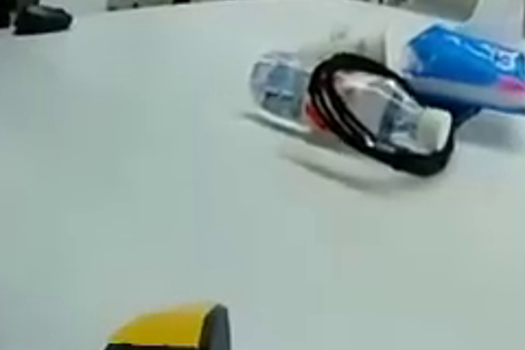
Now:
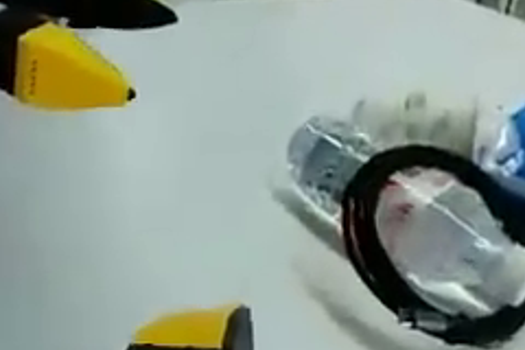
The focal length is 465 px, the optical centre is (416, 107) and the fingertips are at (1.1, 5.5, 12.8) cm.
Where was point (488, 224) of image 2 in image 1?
[408, 101]
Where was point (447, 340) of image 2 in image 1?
[394, 166]
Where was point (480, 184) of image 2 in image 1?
[397, 81]
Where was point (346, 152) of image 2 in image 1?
[298, 68]
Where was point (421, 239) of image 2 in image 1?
[365, 107]
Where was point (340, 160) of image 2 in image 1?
[295, 77]
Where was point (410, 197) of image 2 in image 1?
[351, 84]
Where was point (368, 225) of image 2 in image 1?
[330, 96]
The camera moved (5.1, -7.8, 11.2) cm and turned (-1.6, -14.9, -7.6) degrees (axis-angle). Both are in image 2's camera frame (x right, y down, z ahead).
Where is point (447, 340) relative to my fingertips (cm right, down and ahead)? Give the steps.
Same point in image 1: (394, 166)
Lens distortion: too large to triangulate
Depth by eye ≈ 20.7 cm
Right of the camera ≈ 1.5 cm
Down from the camera ≈ 11.4 cm
Offset = (right, down, depth) - fingertips = (1.5, 11.4, 20.7) - (1.1, 5.5, 12.8) = (0.4, 5.9, 7.9) cm
Between the fingers? no
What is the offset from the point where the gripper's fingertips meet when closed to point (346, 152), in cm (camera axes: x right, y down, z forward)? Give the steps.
Same point in image 1: (298, 68)
Lens distortion: small
Without the rotation = (298, 68) rotated by (1.6, 14.9, 7.6) degrees = (428, 49)
Parallax in y = 49 - 152 = -103 px
Pixels from centre = 49 - 107 = -58 px
Depth = (focal length * move down - pixels from centre * move ahead) / parallax = (465 * (-7.8) - (-58) * 11.2) / (-103) = (-3627 - (-649.6)) / (-103) = -2977.4 / (-103) = 28.9 cm
Right of the camera = (x - centre x) * depth / focal length = (346 - 416) * 28.9 / 465 = -4.4 cm
Down from the camera = (y - centre y) * depth / focal length = (152 - 107) * 28.9 / 465 = 2.8 cm
Offset = (right, down, depth) - fingertips = (-4.4, 2.8, 28.9) - (1.1, 5.5, 12.8) = (-5.5, -2.7, 16.1) cm
Between the fingers? no
